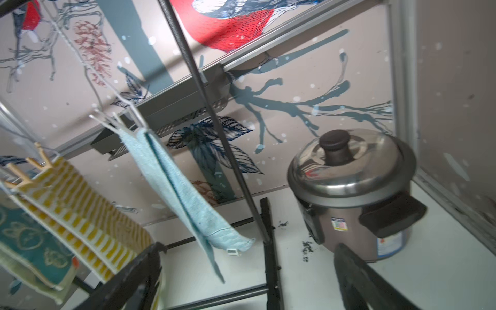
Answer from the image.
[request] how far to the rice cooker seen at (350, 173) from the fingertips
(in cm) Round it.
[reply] 24 cm
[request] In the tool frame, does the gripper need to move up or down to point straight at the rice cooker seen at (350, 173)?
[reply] down
